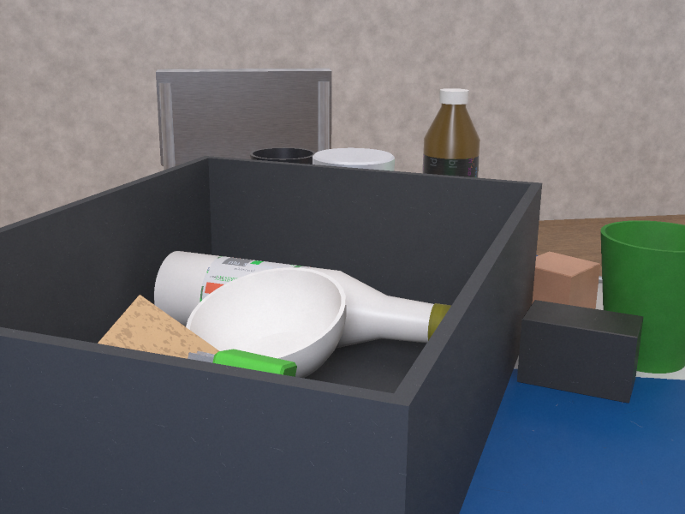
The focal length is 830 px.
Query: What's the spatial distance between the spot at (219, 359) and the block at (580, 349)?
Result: 0.257 m
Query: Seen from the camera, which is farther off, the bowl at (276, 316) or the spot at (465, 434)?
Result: The bowl at (276, 316)
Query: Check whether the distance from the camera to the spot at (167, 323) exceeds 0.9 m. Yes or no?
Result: No
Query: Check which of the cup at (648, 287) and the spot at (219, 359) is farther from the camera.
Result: The cup at (648, 287)
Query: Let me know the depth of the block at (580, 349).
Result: 0.563 m
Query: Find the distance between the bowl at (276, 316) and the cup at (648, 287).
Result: 0.264 m
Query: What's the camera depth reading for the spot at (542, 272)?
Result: 0.679 m
